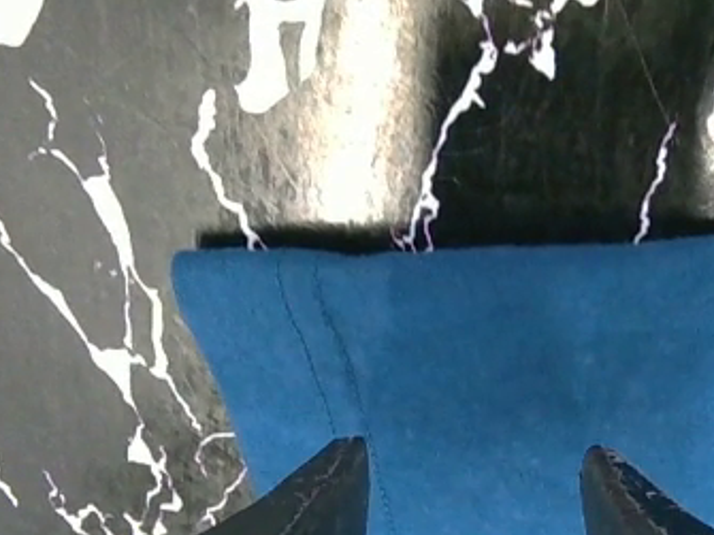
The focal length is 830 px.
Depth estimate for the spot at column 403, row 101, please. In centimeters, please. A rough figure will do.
around 14 centimeters

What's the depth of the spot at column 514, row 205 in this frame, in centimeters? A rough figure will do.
around 14 centimeters

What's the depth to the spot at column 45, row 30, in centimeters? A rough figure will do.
around 15 centimeters

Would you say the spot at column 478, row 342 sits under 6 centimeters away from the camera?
no

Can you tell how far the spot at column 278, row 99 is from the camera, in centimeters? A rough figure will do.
around 14 centimeters

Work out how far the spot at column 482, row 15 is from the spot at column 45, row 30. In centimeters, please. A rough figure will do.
around 7 centimeters

